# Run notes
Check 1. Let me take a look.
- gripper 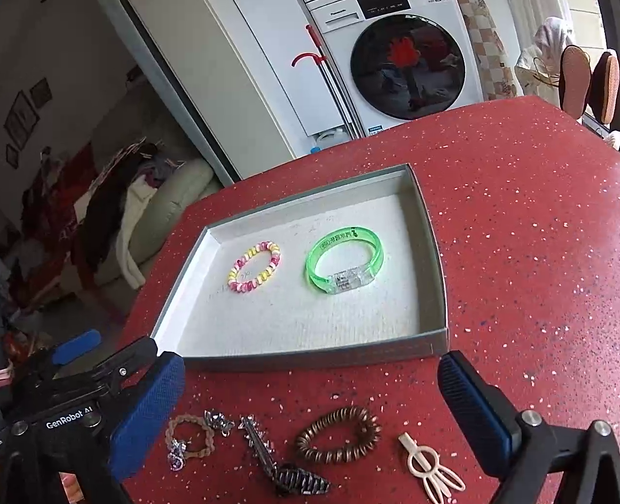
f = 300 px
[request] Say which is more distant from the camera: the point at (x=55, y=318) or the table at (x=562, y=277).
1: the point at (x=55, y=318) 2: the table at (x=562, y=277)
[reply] 1: the point at (x=55, y=318)
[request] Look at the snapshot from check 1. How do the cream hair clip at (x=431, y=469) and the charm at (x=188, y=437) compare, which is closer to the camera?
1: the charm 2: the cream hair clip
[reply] 2: the cream hair clip
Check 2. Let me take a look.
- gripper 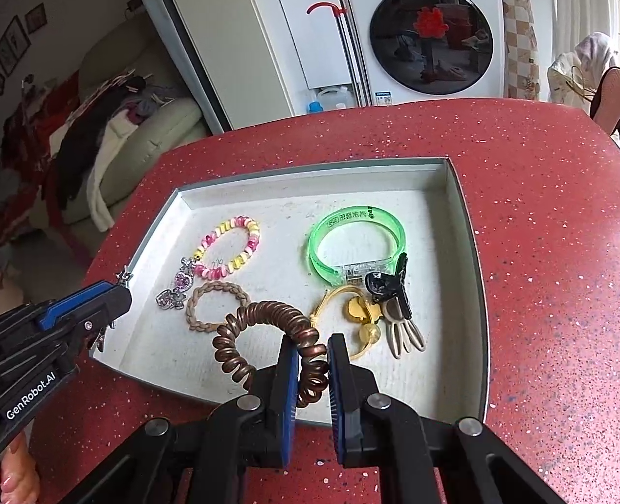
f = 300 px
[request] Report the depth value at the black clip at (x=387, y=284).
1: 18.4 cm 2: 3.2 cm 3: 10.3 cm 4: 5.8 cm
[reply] 1: 18.4 cm
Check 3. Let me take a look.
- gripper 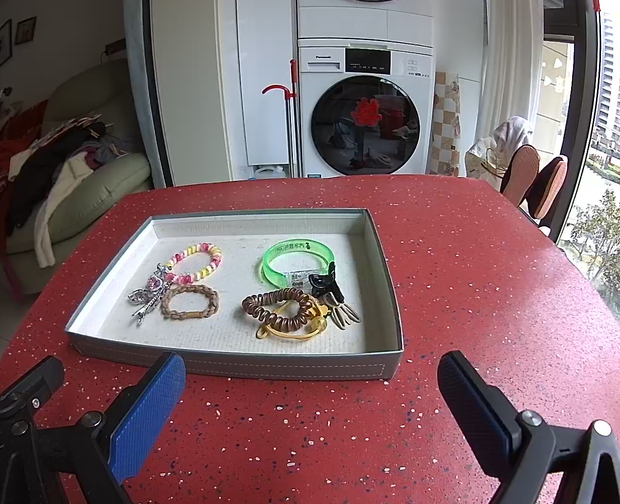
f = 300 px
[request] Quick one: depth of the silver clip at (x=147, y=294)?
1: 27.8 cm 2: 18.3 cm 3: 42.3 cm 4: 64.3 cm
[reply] 1: 27.8 cm
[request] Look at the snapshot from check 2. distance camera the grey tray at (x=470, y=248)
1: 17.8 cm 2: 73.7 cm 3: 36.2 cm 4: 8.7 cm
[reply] 1: 17.8 cm
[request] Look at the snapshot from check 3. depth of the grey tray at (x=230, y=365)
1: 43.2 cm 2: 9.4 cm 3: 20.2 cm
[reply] 3: 20.2 cm
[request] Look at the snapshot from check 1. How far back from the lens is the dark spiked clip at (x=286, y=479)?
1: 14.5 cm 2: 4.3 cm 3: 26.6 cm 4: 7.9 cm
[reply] 1: 14.5 cm
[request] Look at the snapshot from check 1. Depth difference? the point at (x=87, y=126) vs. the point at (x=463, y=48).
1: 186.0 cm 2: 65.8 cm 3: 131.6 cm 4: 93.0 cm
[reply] 4: 93.0 cm
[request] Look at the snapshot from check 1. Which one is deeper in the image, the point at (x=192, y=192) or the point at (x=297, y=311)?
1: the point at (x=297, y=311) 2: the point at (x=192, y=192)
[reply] 2: the point at (x=192, y=192)
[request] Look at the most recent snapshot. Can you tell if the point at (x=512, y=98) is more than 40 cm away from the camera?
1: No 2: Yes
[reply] 2: Yes
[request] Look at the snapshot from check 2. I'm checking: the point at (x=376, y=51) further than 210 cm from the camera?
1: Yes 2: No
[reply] 2: No
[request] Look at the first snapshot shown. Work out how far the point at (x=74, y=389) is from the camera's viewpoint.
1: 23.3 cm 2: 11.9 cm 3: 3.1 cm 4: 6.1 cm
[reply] 2: 11.9 cm
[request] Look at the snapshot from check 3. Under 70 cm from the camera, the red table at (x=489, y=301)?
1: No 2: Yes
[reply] 2: Yes
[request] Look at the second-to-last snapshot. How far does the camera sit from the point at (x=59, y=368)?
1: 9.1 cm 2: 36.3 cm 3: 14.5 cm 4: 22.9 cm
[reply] 1: 9.1 cm
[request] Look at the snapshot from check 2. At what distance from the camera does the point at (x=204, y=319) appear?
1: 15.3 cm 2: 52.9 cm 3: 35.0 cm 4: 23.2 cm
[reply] 4: 23.2 cm
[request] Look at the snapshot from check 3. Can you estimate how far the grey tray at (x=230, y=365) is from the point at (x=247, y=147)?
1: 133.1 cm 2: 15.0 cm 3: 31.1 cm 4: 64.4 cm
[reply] 1: 133.1 cm
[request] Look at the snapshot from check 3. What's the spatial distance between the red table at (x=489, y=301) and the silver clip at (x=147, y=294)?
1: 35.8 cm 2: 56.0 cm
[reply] 1: 35.8 cm
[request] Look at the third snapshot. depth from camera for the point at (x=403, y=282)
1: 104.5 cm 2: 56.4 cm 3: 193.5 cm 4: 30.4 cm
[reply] 4: 30.4 cm
